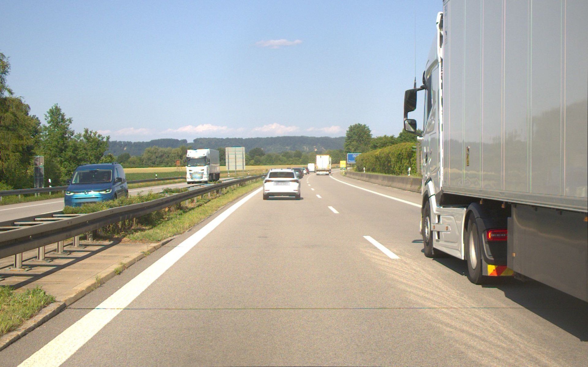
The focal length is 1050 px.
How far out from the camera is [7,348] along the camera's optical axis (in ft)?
27.6

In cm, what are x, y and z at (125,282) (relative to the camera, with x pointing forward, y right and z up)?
(1340, -213, -130)

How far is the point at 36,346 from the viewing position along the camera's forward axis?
8633 mm

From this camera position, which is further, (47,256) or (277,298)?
(47,256)

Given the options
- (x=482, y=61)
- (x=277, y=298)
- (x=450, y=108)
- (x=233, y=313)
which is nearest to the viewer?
(x=233, y=313)

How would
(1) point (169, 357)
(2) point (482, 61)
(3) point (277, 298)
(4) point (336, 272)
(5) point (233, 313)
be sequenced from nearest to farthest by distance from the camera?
(1) point (169, 357) → (5) point (233, 313) → (3) point (277, 298) → (2) point (482, 61) → (4) point (336, 272)

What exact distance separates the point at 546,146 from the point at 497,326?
173 cm

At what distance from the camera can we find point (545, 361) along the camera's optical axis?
8090mm

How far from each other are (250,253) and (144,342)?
9.09 m

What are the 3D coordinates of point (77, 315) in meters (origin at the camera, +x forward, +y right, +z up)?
(10.43, -2.13, -1.34)

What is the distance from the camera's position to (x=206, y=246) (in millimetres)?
19285

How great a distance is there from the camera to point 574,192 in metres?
8.88

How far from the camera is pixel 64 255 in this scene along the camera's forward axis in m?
16.1

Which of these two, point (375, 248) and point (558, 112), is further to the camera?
point (375, 248)

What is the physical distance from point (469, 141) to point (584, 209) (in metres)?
5.43

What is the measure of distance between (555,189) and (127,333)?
4083 mm

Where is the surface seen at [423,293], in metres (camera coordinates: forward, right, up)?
(12.39, 1.55, -1.34)

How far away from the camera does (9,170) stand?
7159cm

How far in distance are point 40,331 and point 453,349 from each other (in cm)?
368

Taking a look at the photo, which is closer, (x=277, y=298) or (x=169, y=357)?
(x=169, y=357)

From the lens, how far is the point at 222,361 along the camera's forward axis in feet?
26.7

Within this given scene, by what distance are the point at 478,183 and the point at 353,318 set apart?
3.64m

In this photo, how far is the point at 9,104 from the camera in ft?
227
